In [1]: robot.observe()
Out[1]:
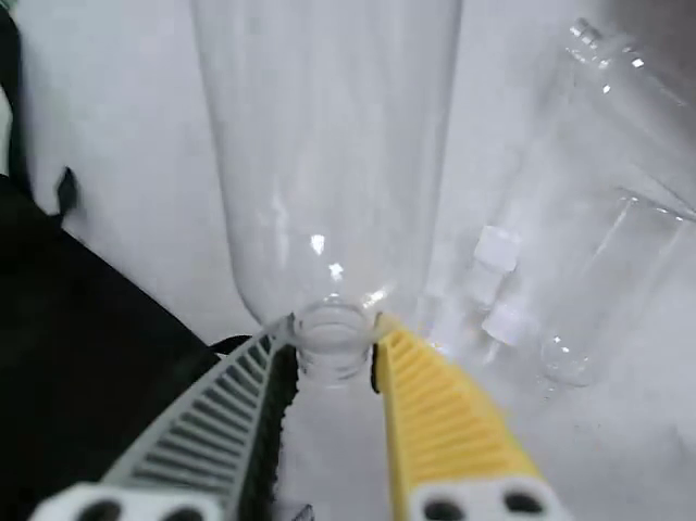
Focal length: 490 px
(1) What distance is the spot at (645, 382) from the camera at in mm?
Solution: 249
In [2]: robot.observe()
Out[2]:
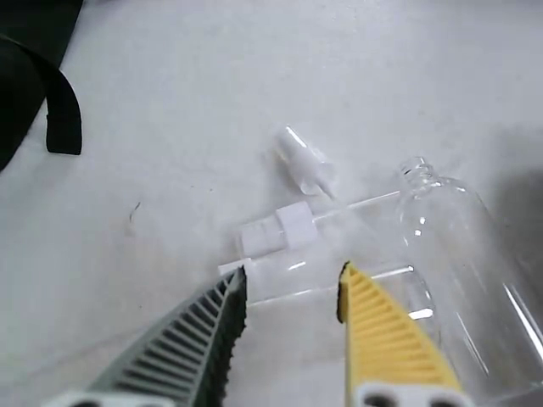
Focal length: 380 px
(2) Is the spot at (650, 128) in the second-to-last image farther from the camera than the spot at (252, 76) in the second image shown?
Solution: no
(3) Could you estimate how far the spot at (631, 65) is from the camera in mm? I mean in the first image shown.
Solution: 226
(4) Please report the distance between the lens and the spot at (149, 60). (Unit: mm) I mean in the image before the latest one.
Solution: 313
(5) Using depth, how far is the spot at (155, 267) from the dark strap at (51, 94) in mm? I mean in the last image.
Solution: 138
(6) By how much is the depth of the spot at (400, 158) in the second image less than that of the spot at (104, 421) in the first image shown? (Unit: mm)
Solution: 69
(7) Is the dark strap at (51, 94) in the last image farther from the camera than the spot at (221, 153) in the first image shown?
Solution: no
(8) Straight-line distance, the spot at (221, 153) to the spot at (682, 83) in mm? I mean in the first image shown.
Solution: 247
